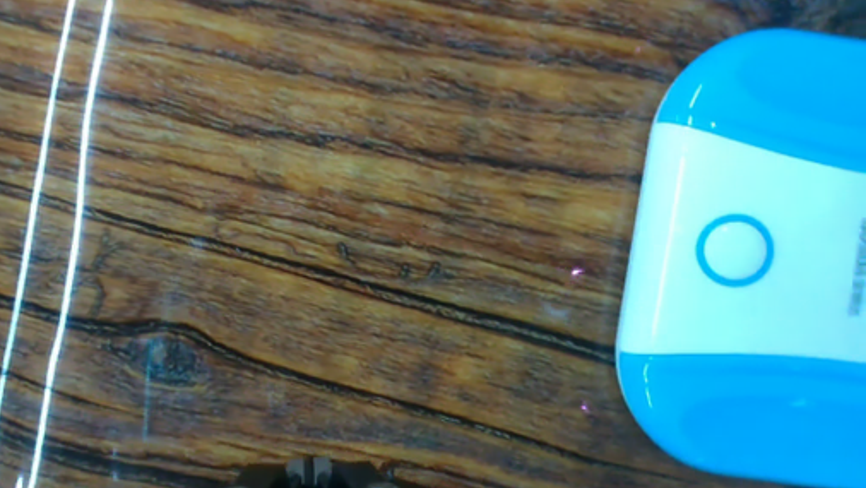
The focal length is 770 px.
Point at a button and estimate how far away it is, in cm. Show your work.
Position in the image: (735, 249)
Edges: (735, 214), (735, 286)
Size in the image = 286 - 214 = 72 px
Physical size ~ 2.6 cm
Distance from the camera = focal length * physical size / size in the image = 770 * 2.6 / 72 = 27.8 cm
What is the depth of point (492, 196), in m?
0.31
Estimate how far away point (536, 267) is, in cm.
31.2
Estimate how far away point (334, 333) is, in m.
0.31
